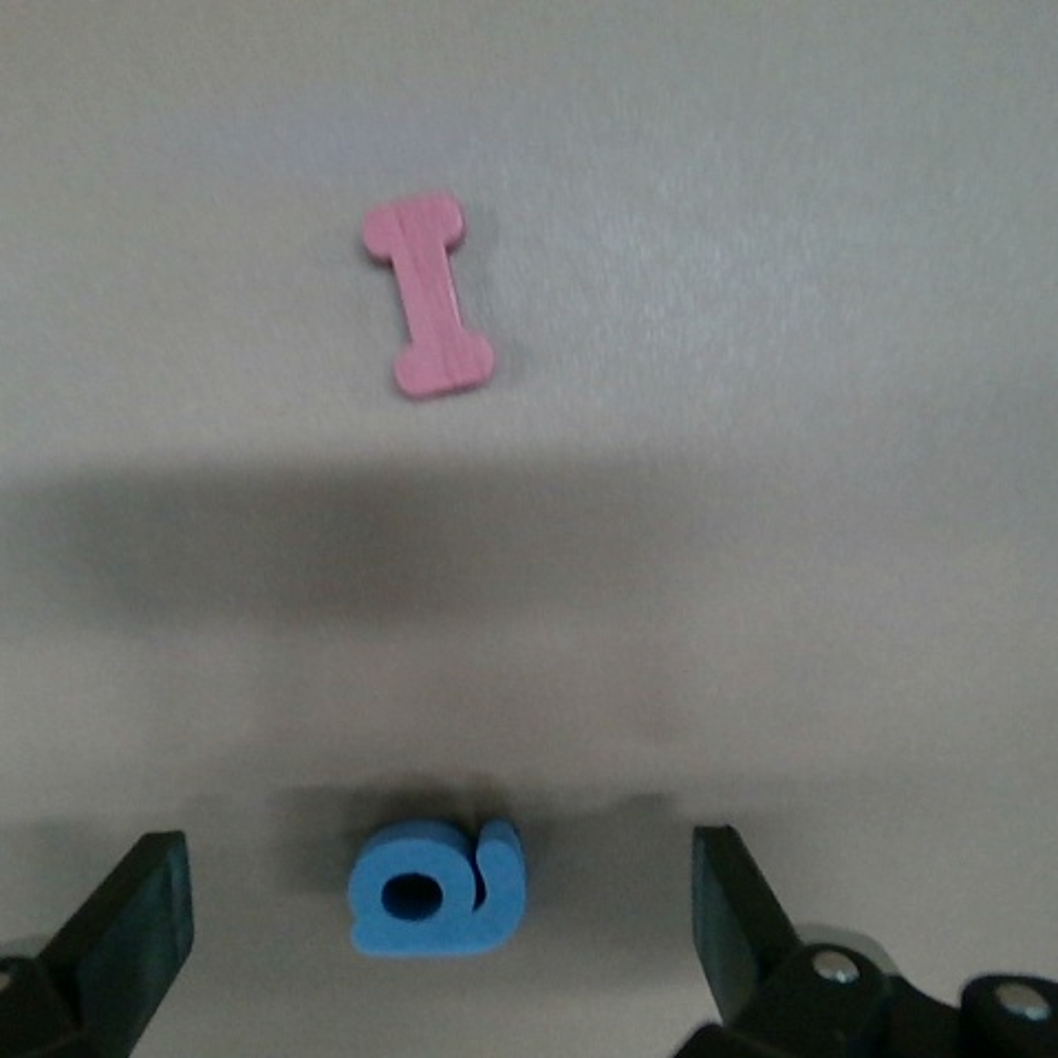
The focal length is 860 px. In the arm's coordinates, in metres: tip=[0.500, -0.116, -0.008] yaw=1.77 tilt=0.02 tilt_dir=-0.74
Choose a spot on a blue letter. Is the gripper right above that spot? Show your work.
Blue letter: pixel (435, 887)
Going straight down, the gripper lands at: (442, 842)
Offset right in the picture ≈ -0.002 m
Offset up in the picture ≈ -0.008 m
Picture right, in the arm's axes = (cos(yaw), sin(yaw)) = (cos(1.77), sin(1.77)) = (-0.198, 0.980)
Picture up, in the arm's axes = (-sin(yaw), cos(yaw)) = (-0.980, -0.198)
Move = offset right × picture right + offset up × picture up = -0.002 × (-0.198, 0.980) + (-0.008) × (-0.980, -0.198) = (0.008, 0.000) m
Target = tip + move = (0.500, -0.116) + (0.008, 0.000) = (0.508, -0.116) m
Length of the move = √(0.008² + 0.000²) = 0.008 m
Lined up (within 0.02 m)? 0.008 < 0.02, so yes
